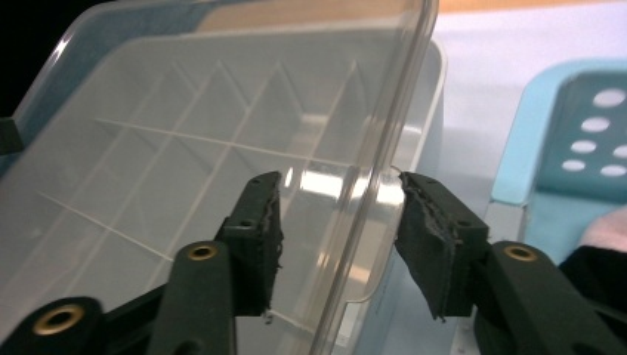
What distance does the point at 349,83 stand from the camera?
0.20 meters

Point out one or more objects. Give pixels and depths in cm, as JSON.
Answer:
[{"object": "box wall", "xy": [435, 95], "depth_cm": 14.2}]

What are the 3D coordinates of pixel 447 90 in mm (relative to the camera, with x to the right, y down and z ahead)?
(101, -65, 237)

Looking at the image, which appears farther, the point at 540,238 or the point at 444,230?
the point at 540,238

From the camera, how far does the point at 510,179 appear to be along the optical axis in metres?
0.11

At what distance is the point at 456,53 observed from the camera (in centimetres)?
25.2

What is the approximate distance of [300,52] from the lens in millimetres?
222

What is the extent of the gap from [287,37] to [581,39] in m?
0.20

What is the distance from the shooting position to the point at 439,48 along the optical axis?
0.15 metres

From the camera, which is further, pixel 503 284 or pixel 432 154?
pixel 432 154

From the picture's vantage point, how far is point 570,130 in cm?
14.1

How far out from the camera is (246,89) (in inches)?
10.56

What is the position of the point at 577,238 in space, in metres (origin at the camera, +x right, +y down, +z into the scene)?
(0.134, 0.031, 0.161)

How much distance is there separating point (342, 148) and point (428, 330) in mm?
109

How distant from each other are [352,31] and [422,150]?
0.324 feet

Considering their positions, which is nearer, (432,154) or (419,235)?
(419,235)

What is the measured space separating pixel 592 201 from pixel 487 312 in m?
0.15

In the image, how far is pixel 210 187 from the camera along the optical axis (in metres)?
0.20
